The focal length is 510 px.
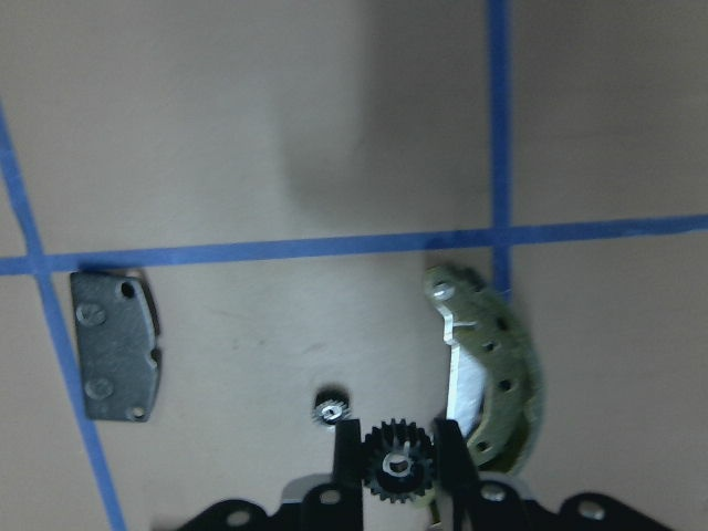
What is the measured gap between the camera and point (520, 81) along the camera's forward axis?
0.243 m

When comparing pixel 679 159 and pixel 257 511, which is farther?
pixel 679 159

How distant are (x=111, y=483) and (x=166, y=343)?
0.108 m

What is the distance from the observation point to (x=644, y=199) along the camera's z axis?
0.865 ft

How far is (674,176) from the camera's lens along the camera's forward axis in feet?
0.853

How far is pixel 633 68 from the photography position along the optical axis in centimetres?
24.2

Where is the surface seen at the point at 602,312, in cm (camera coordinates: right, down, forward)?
(13.7, 2.5, 28.5)

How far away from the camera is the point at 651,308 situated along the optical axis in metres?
0.285

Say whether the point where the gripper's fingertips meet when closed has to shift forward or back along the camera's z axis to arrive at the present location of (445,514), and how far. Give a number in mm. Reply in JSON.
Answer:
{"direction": "back", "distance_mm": 54}

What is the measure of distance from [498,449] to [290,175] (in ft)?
0.628

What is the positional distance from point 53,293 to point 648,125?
318mm

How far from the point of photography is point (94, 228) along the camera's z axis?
0.263 metres

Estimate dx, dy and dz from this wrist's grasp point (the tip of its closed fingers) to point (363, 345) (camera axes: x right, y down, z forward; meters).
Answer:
(-0.009, -0.013, 0.129)

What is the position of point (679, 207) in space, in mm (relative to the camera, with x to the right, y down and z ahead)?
(167, -31, 266)

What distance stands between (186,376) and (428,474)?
20.5 centimetres

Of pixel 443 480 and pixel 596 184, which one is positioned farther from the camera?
pixel 596 184

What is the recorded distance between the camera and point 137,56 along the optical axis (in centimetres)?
23.6

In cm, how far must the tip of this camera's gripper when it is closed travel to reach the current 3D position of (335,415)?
14.3

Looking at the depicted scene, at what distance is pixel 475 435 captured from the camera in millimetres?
291

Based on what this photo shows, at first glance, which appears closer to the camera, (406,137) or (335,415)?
(406,137)

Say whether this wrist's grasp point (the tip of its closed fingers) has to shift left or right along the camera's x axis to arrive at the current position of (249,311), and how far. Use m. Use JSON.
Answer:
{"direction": "left", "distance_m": 0.071}

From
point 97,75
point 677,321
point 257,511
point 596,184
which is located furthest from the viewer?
point 677,321

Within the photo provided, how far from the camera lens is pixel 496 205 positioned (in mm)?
263

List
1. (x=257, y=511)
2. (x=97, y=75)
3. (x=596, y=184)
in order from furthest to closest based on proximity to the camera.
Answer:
(x=596, y=184)
(x=97, y=75)
(x=257, y=511)

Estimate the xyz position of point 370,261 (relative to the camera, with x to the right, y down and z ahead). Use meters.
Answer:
(0.007, -0.003, 0.272)

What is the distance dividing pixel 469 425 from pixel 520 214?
0.122 meters

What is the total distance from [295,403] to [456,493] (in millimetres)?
200
